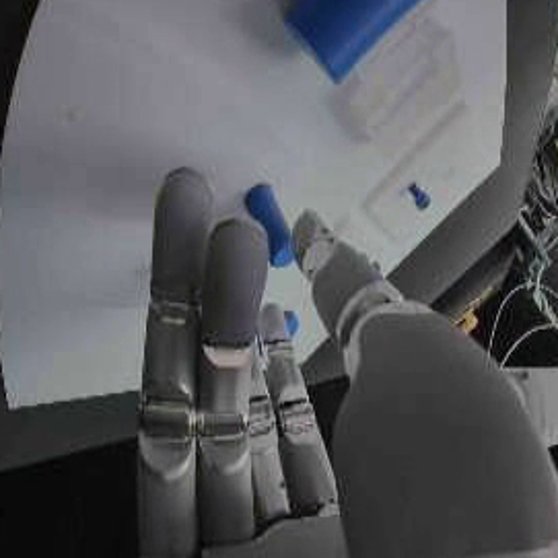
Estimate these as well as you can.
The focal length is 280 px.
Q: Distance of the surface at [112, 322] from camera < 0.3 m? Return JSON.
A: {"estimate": true}
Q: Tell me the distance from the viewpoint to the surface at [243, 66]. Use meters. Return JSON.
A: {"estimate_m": 0.116}
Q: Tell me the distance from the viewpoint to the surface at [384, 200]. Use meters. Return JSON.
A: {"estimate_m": 0.238}
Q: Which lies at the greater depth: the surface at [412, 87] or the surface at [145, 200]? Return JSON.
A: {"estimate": "surface at [412, 87]"}
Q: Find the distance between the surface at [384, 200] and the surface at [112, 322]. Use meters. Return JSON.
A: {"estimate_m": 0.230}
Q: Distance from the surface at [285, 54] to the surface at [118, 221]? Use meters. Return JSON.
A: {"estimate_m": 0.100}
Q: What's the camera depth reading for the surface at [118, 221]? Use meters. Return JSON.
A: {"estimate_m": 0.131}
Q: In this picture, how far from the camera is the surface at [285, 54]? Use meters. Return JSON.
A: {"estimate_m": 0.119}
